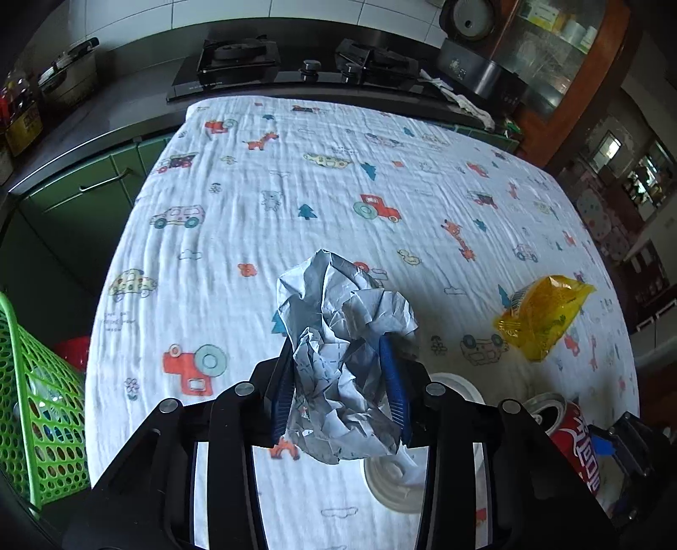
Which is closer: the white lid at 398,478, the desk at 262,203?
The white lid is nearer the lens.
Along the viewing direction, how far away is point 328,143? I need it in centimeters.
Somewhere near 29.0 cm.
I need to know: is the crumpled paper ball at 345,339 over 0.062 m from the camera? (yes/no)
yes
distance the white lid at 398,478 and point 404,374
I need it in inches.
About 4.0 in apart.
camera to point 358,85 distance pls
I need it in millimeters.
Somewhere near 489 mm.
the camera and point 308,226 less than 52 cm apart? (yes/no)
yes
